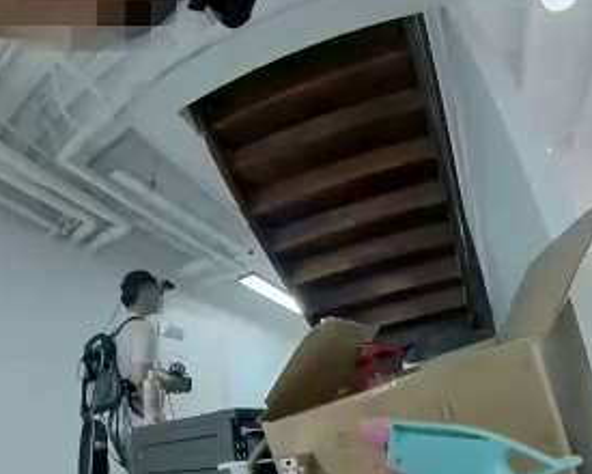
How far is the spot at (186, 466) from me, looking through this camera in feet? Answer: approximately 2.9 ft
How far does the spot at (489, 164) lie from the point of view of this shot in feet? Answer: approximately 3.8 ft
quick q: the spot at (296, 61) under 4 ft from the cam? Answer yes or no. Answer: no
